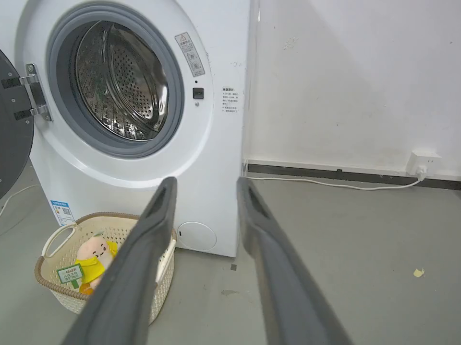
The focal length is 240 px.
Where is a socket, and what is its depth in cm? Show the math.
Position in the image: (425, 158)
Edges: (408, 161), (438, 165)
Span in the image = sqrt((438 - 408)**2 + (165 - 161)**2) = 30 px
Physical span ~ 10.8 cm
Depth = focal length * physical span / span in the image = 240 * 10.8 / 30 = 86.4 cm
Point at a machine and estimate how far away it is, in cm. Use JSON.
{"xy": [107, 80], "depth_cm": 72.7}
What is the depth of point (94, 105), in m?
0.675
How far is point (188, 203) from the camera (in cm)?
60.5
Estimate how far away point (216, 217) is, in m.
0.606
